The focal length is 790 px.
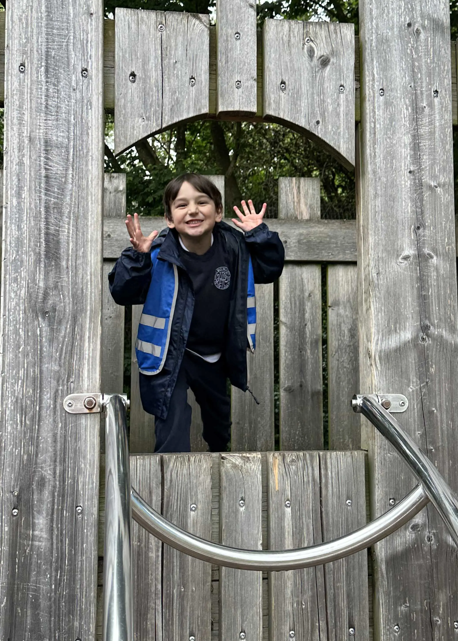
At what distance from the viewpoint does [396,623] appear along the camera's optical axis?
2624 millimetres

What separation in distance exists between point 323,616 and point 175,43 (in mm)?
1998

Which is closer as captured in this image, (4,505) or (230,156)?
(4,505)

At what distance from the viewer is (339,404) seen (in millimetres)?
4420

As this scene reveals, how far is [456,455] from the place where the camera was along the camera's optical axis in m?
2.74

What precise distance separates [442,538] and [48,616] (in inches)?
51.3

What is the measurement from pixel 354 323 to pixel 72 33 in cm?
245

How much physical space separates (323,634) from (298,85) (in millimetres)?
1863

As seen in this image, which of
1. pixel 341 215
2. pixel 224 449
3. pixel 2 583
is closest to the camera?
pixel 2 583

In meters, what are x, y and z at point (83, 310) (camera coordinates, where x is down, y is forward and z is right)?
(-0.03, 2.62, -0.48)

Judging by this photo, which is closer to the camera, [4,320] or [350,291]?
[4,320]

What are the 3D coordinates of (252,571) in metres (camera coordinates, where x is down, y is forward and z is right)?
(0.74, 2.35, 0.07)

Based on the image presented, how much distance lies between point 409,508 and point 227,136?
8.35m

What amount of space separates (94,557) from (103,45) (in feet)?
5.59

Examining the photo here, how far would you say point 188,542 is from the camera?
1.78 m

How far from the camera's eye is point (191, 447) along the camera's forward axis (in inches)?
171

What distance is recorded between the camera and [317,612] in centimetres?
262

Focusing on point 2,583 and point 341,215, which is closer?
point 2,583

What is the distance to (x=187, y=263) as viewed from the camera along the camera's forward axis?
143 inches

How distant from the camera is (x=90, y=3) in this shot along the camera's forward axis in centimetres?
269

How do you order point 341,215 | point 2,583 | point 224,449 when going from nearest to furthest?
point 2,583, point 224,449, point 341,215

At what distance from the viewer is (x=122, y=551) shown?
1321 millimetres

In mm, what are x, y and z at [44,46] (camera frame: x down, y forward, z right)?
(-927, 2664, -624)
